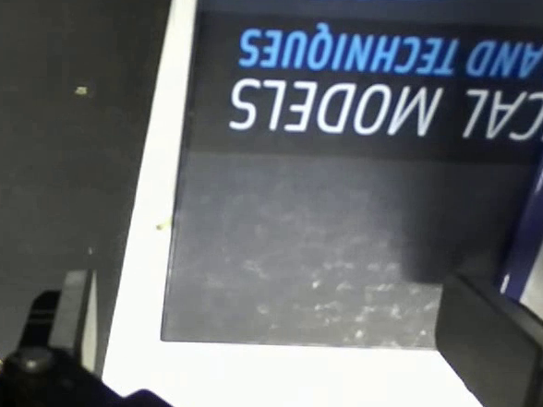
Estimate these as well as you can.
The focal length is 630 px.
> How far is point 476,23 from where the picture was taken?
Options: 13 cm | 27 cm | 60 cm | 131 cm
13 cm
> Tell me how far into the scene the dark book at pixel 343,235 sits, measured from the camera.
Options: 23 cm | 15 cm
15 cm
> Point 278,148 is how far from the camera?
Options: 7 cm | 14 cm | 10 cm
14 cm
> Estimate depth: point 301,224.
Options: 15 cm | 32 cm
15 cm
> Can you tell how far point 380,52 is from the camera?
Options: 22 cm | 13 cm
13 cm
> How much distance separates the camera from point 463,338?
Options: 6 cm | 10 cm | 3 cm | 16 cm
16 cm
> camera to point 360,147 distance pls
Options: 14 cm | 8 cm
14 cm
